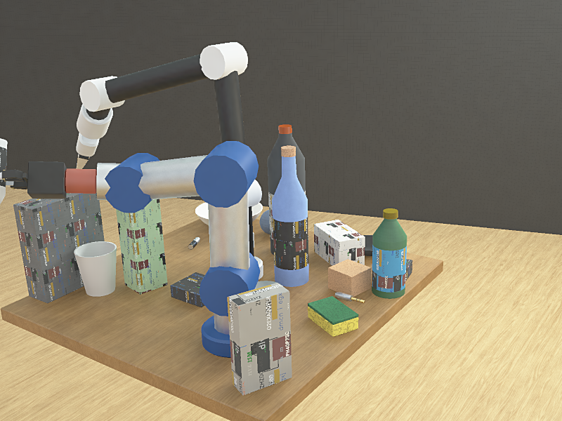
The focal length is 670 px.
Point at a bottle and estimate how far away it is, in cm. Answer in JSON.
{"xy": [290, 225], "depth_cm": 139.4}
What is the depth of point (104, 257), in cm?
139.1
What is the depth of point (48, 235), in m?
1.372
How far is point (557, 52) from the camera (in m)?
3.501
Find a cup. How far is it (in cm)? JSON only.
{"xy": [97, 267], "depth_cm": 139.4}
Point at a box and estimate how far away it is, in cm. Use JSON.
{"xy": [338, 243], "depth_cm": 148.9}
